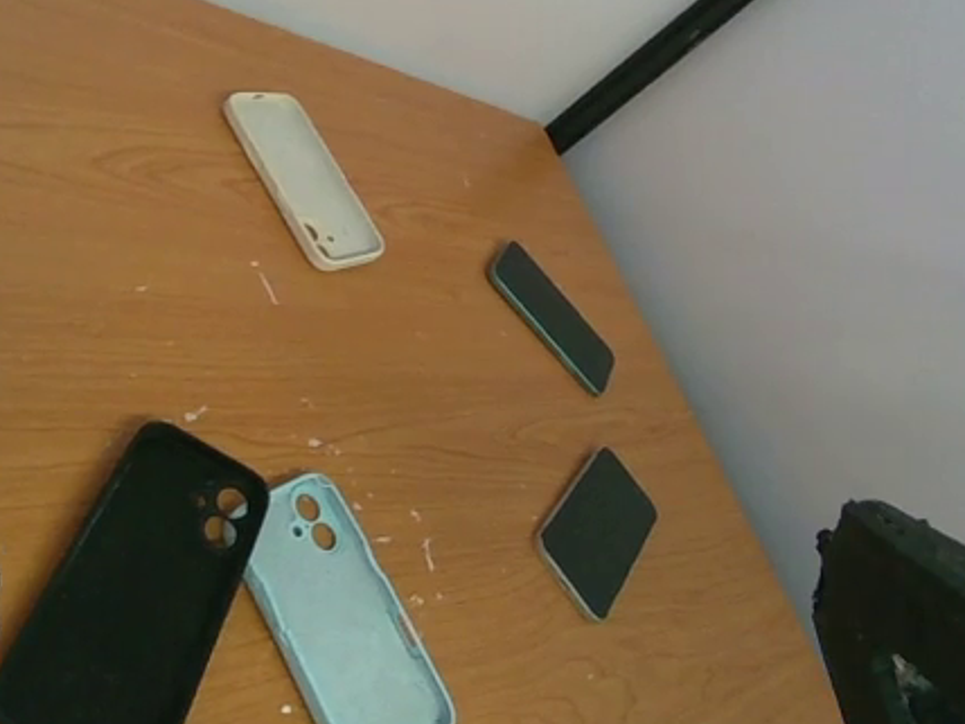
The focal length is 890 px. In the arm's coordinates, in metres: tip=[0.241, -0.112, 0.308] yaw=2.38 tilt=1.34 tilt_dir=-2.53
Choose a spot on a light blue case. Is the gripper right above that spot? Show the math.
Light blue case: at (366, 675)
Where the gripper would land: below the image
Gap right in the image ≈ 0.225 m
Gap up in the image ≈ 0.134 m
Image right, in the arm's axes = (cos(yaw), sin(yaw)) = (cos(2.38), sin(2.38)) = (-0.724, 0.690)
Image up, in the arm's axes = (-sin(yaw), cos(yaw)) = (-0.690, -0.724)
Move = gap right · image right + gap up · image up = 0.225 · (-0.724, 0.690) + 0.134 · (-0.690, -0.724) = (-0.255, 0.058) m
New position = tip + move = (0.241, -0.112) + (-0.255, 0.058) = (-0.014, -0.054) m
Length of the move = √((-0.255)² + 0.058²) = 0.262 m
Lined up (within 0.02 m)? 0.262 ≥ 0.02, so no
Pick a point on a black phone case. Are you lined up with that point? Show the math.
Black phone case: at (95, 682)
Where the gripper would land: below the image
Gap right in the image ≈ 0.084 m
Gap up in the image ≈ 0.093 m
Image right, in the arm's axes = (cos(yaw), sin(yaw)) = (cos(2.38), sin(2.38)) = (-0.724, 0.690)
Image up, in the arm's axes = (-sin(yaw), cos(yaw)) = (-0.690, -0.724)
Move = gap right · image right + gap up · image up = 0.084 · (-0.724, 0.690) + 0.093 · (-0.690, -0.724) = (-0.125, -0.009) m
New position = tip + move = (0.241, -0.112) + (-0.125, -0.009) = (0.116, -0.121) m
Length of the move = √((-0.125)² + (-0.009)²) = 0.125 m
Lined up (within 0.02 m)? 0.125 ≥ 0.02, so no
